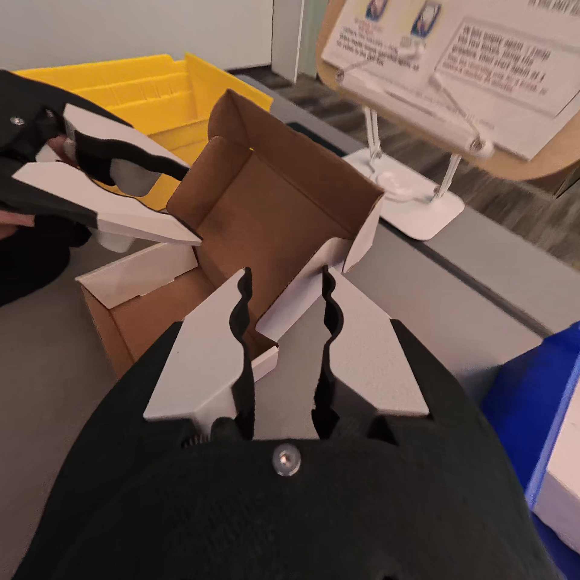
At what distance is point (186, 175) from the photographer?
7.79 inches

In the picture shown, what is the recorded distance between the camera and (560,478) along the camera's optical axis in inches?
6.44

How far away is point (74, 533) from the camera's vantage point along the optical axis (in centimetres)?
4.4

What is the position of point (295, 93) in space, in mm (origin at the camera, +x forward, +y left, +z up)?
(2622, -63, 2120)

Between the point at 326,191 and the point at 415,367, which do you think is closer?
the point at 415,367

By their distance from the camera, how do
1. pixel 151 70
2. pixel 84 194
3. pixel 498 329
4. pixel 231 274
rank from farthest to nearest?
pixel 151 70
pixel 498 329
pixel 231 274
pixel 84 194

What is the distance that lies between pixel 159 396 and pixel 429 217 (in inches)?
17.63

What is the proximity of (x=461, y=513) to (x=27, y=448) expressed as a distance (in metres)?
0.278

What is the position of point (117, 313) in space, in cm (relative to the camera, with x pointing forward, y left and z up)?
(24.7, 17.5, -2.3)

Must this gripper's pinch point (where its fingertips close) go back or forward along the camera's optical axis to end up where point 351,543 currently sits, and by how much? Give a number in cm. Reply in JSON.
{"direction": "back", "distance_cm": 11.3}

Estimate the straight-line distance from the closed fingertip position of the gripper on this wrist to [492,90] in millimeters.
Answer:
284

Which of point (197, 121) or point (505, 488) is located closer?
point (505, 488)

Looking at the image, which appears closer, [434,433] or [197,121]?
[434,433]

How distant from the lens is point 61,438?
0.188m

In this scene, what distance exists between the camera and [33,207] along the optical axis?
135mm

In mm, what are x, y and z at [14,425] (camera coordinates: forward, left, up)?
(190, 215, -105)

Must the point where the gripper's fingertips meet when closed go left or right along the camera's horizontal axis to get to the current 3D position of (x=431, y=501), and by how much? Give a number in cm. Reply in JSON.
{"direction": "right", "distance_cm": 2.7}

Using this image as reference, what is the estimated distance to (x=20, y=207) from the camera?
0.132 m

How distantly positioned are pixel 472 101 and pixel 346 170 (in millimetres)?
224

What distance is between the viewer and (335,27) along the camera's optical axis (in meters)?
0.308

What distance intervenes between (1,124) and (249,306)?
7.06 inches

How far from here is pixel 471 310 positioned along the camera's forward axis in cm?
30.8

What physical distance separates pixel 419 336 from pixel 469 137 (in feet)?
0.699

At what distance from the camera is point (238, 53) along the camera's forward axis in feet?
8.495

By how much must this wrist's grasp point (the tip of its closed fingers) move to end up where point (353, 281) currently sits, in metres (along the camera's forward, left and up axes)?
(0.158, -0.083, -0.003)

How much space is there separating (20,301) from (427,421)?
0.358 m

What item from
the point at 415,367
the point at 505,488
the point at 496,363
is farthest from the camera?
the point at 496,363
